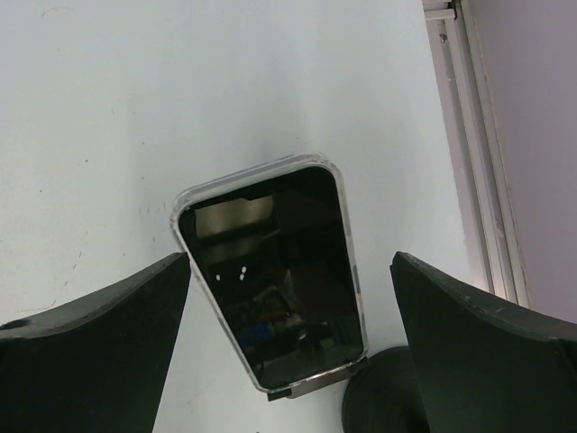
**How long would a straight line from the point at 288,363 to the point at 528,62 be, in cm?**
roughly 33.4 cm

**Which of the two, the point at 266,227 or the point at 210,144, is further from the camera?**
the point at 210,144

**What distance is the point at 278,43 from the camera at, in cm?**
roughly 33.3 cm

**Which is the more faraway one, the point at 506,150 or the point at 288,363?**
the point at 506,150

